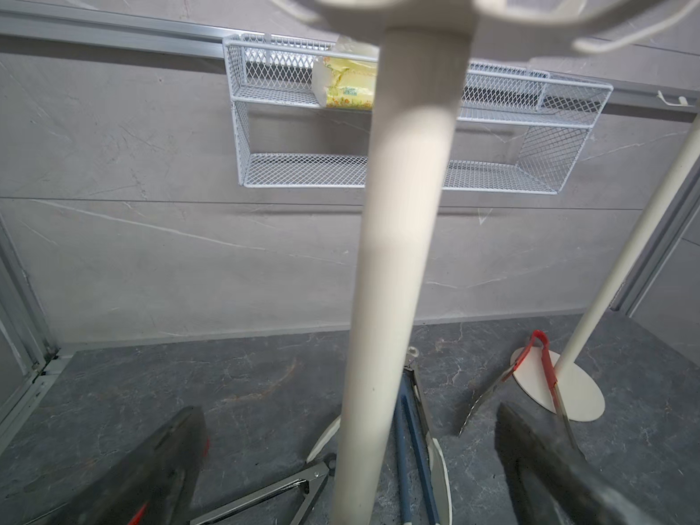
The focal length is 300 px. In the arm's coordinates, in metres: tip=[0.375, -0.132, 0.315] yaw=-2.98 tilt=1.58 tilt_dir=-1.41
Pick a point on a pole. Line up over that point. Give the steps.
Pole: pixel (422, 56)
Spot straight below the gripper: (349, 425)
Gap right in the picture: about 0.006 m
Gap up in the picture: about 0.004 m
Picture right, in the arm's axes = (cos(yaw), sin(yaw)) = (cos(-2.98), sin(-2.98)) = (-0.987, -0.161)
Picture up, in the arm's axes = (-sin(yaw), cos(yaw)) = (0.161, -0.987)
Move = gap right * picture right + gap up * picture up = 0.006 * (-0.987, -0.161) + 0.004 * (0.161, -0.987) = (-0.005, -0.005) m
New position = tip + move = (0.375, -0.132) + (-0.005, -0.005) = (0.370, -0.137) m
Length of the move = sqrt((-0.005)^2 + (-0.005)^2) = 0.007 m
Lined up before moving (within 0.02 m)? 0.007 < 0.02, so yes
